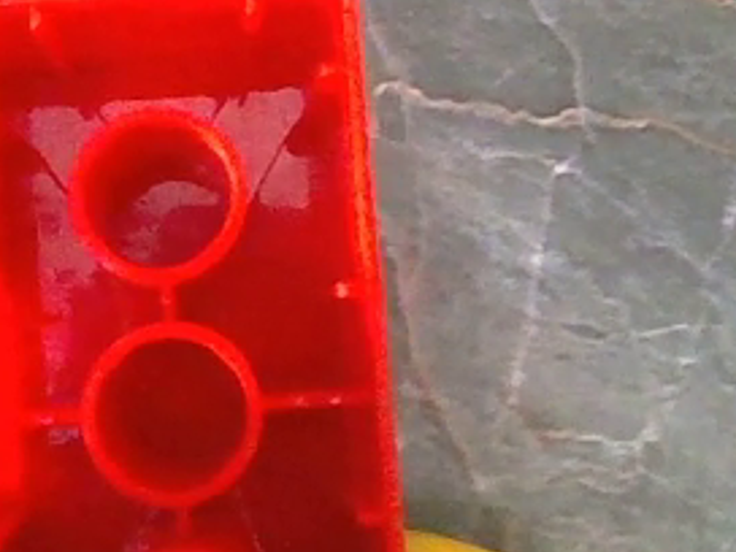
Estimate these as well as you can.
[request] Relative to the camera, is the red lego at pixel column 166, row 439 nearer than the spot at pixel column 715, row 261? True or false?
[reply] true
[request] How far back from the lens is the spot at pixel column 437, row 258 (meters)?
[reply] approx. 0.101 meters
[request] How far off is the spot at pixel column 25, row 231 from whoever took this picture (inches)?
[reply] approx. 3.2 inches
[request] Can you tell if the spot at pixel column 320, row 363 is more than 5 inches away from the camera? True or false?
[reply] false
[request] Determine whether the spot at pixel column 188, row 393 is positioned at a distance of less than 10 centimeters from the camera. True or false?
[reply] true
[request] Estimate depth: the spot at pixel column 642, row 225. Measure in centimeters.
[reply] approx. 10.4 centimeters
